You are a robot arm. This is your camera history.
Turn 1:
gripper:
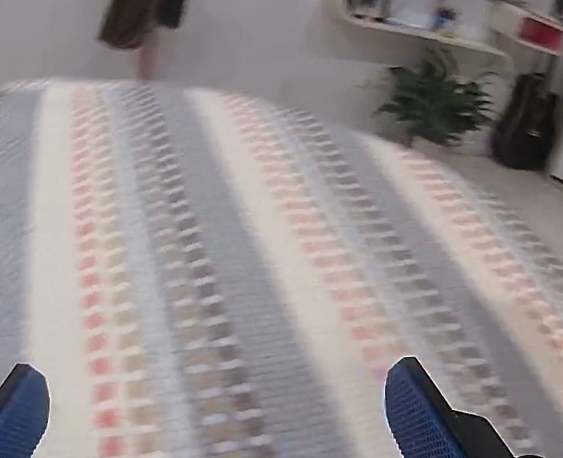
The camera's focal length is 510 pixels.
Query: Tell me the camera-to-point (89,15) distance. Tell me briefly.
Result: The estimated depth of point (89,15) from the camera is 151.2 centimetres.
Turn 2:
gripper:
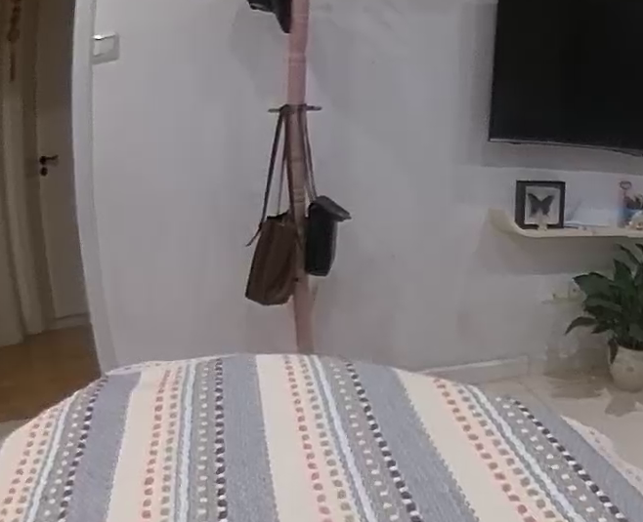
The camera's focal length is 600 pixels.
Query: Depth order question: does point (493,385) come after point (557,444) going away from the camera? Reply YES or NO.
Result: YES
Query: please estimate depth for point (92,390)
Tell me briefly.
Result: From the viewpoint of this photo, point (92,390) is 54.4 centimetres away.
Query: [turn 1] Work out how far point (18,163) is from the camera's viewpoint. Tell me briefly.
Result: Point (18,163) is at a depth of 29.2 centimetres.
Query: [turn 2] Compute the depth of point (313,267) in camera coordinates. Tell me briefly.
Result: The camera is separated from point (313,267) by 170.1 centimetres.
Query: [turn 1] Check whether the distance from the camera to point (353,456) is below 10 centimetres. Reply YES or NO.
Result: NO
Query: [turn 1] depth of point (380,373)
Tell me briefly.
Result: Point (380,373) sits 22.8 centimetres from the camera.
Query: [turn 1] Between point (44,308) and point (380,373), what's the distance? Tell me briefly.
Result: Going straight from point (44,308) to point (380,373) covers 15.8 centimetres.
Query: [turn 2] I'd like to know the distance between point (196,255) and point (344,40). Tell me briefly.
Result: The real-world distance between point (196,255) and point (344,40) is approximately 80.3 centimetres.
